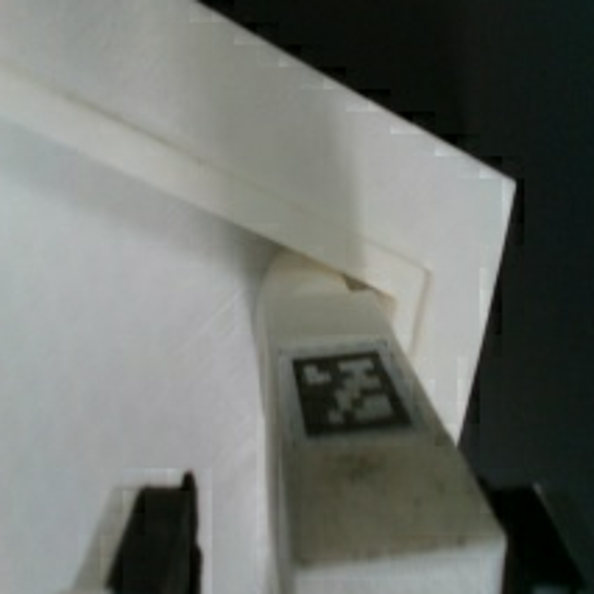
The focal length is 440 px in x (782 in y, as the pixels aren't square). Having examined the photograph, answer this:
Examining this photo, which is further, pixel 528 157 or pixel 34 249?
pixel 528 157

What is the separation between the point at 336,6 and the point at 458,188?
0.049m

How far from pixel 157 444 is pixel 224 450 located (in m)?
0.022

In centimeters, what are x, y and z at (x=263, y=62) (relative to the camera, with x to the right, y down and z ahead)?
(-0.8, -3.2, 10.7)

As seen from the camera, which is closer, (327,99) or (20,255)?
(327,99)

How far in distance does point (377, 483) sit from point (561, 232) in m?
0.128

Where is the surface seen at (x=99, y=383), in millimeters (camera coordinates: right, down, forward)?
(-64, 16, 144)

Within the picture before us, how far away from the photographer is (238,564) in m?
0.166

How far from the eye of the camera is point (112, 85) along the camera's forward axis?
104 mm

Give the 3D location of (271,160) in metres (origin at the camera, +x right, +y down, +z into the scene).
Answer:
(-0.006, -0.020, 0.112)

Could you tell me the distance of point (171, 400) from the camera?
149 millimetres

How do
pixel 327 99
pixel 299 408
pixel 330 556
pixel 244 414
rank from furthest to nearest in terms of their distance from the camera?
pixel 244 414
pixel 327 99
pixel 299 408
pixel 330 556

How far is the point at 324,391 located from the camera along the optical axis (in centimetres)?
9.0

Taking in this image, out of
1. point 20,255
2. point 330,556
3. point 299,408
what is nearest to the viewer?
point 330,556

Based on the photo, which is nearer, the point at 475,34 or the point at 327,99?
the point at 327,99

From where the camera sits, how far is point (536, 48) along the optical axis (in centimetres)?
14.8

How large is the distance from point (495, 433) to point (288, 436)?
12.4 cm

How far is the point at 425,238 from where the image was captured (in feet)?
0.405

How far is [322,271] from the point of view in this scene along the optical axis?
12.9 centimetres

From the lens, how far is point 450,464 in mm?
75

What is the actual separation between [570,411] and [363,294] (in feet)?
0.363

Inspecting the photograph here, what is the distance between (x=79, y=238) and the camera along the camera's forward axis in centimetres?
13.5

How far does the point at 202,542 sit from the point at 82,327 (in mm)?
59
